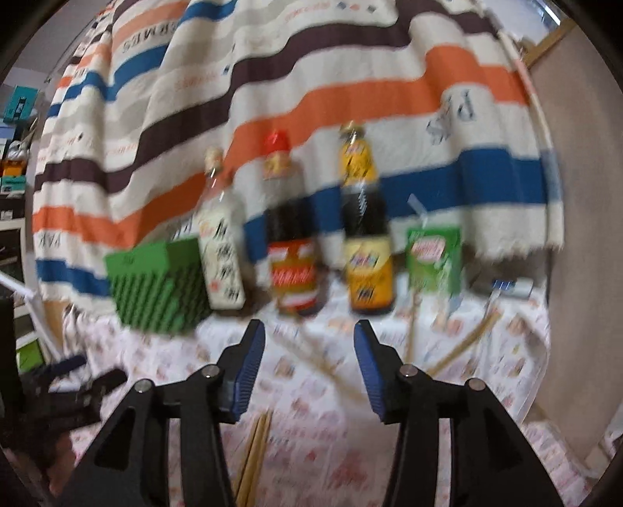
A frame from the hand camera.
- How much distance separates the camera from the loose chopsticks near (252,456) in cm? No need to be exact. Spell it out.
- twenty-two centimetres
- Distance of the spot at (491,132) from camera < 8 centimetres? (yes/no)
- no
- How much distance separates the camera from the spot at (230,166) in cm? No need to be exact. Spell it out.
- thirty-three centimetres
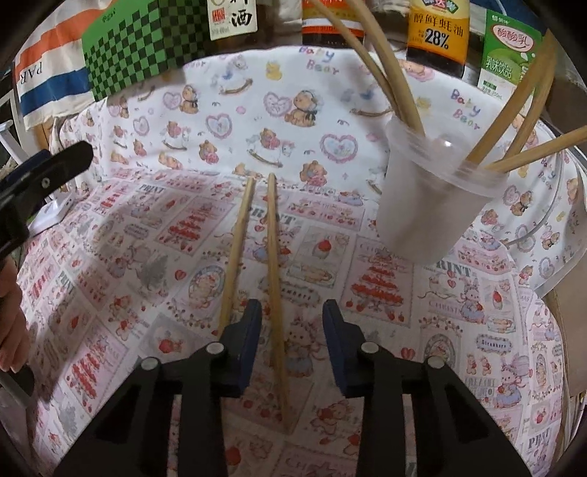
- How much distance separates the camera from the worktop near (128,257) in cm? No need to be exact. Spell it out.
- seventeen centimetres
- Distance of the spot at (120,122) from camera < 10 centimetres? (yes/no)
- no
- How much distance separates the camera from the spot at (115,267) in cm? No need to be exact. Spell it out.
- sixteen centimetres
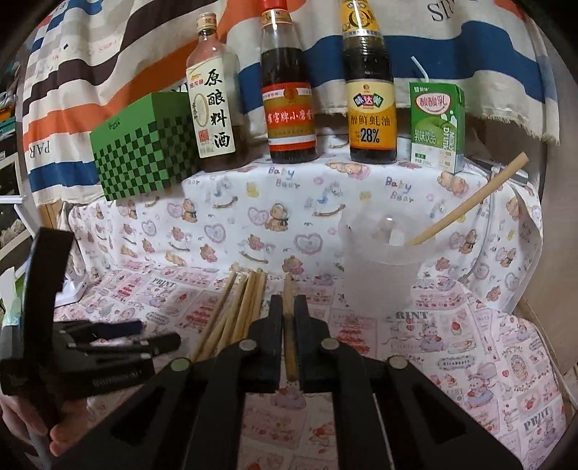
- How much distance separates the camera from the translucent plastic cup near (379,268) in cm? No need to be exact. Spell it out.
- seventeen centimetres
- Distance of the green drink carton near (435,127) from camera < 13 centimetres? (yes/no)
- no
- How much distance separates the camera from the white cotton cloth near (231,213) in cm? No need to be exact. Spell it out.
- twenty-eight centimetres
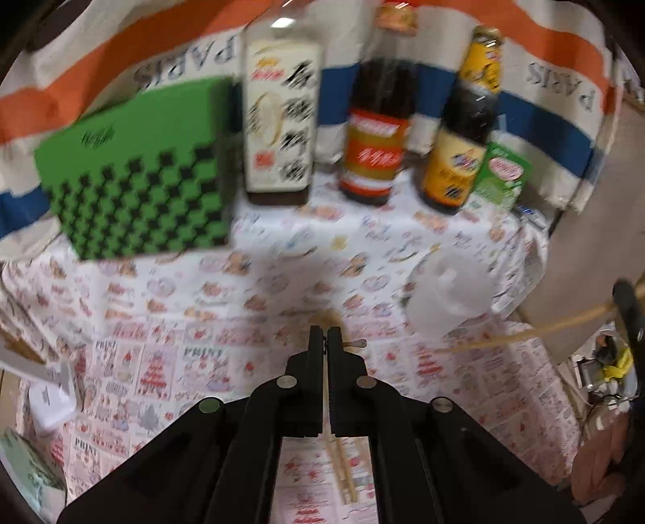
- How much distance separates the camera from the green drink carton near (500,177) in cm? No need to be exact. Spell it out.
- twenty-four centimetres
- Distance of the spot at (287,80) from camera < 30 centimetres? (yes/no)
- yes
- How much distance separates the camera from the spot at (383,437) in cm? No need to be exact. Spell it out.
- five centimetres
